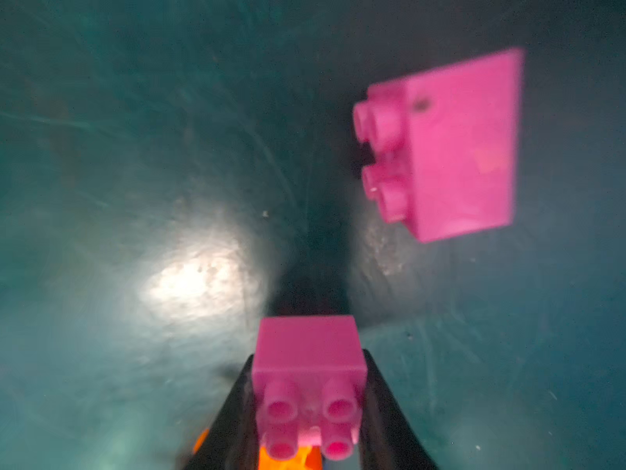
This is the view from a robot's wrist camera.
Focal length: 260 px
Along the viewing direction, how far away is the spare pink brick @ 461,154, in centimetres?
5.2 centimetres

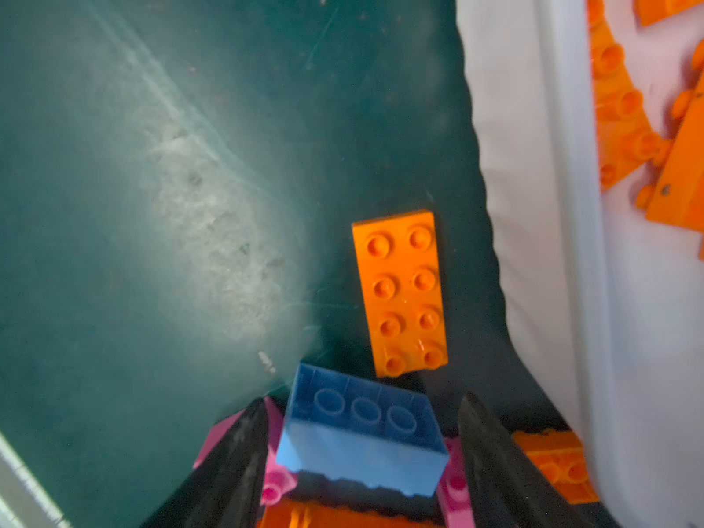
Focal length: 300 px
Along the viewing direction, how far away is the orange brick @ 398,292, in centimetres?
12.1 centimetres

